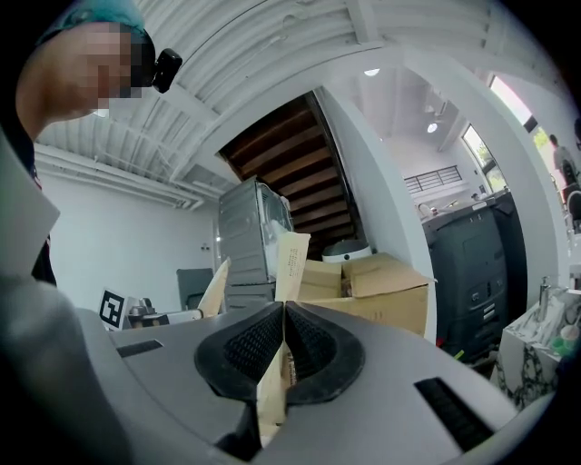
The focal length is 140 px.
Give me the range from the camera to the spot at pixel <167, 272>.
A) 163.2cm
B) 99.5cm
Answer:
A
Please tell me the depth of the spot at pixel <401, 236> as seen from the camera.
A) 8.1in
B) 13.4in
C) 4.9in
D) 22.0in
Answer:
D
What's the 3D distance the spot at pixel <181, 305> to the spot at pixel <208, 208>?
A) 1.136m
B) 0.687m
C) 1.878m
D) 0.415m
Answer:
C
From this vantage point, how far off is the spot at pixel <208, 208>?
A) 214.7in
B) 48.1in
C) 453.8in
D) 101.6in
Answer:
D
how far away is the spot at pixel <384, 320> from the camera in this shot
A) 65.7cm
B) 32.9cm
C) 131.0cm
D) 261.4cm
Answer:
B
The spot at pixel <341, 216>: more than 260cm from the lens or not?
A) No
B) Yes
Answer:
A
